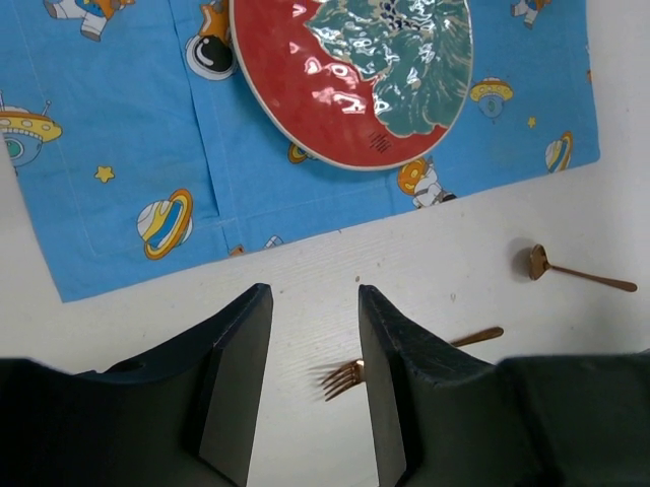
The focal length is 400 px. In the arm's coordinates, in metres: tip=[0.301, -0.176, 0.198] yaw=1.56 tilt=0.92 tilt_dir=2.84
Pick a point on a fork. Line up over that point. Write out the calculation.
Fork: at (339, 380)
Where the gripper would land: (241, 264)
Gap right in the image ≈ 0.087 m
Gap up in the image ≈ -0.110 m
Image right, in the arm's axes = (cos(yaw), sin(yaw)) = (cos(1.56), sin(1.56)) = (0.011, 1.000)
Image up, in the arm's axes = (-sin(yaw), cos(yaw)) = (-1.000, 0.011)
Move = gap right × image right + gap up × image up = 0.087 × (0.011, 1.000) + (-0.110) × (-1.000, 0.011) = (0.111, 0.086) m
Goal = tip + move = (0.301, -0.176) + (0.111, 0.086) = (0.412, -0.090) m
Length of the move = √(0.111² + 0.086²) = 0.140 m
Lined up before moving (within 0.02 m)? 0.140 ≥ 0.02, so no
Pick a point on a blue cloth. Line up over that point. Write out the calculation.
Blue cloth: at (156, 171)
Where the gripper would land: (241, 264)
Gap right in the image ≈ -0.063 m
Gap up in the image ≈ 0.072 m
Image right, in the arm's axes = (cos(yaw), sin(yaw)) = (cos(1.56), sin(1.56)) = (0.011, 1.000)
Image up, in the arm's axes = (-sin(yaw), cos(yaw)) = (-1.000, 0.011)
Move = gap right × image right + gap up × image up = -0.063 × (0.011, 1.000) + 0.072 × (-1.000, 0.011) = (-0.073, -0.062) m
Goal = tip + move = (0.301, -0.176) + (-0.073, -0.062) = (0.228, -0.238) m
Length of the move = √((-0.073)² + (-0.062)²) = 0.096 m
Lined up before moving (within 0.02 m)? 0.096 ≥ 0.02, so no
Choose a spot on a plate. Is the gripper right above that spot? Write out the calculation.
Plate: at (362, 80)
Where the gripper would land: (241, 264)
Gap right in the image ≈ 0.099 m
Gap up in the image ≈ 0.154 m
Image right, in the arm's axes = (cos(yaw), sin(yaw)) = (cos(1.56), sin(1.56)) = (0.011, 1.000)
Image up, in the arm's axes = (-sin(yaw), cos(yaw)) = (-1.000, 0.011)
Move = gap right × image right + gap up × image up = 0.099 × (0.011, 1.000) + 0.154 × (-1.000, 0.011) = (-0.153, 0.101) m
Goal = tip + move = (0.301, -0.176) + (-0.153, 0.101) = (0.148, -0.075) m
Length of the move = √((-0.153)² + 0.101²) = 0.183 m
Lined up (within 0.02 m)? 0.183 ≥ 0.02, so no
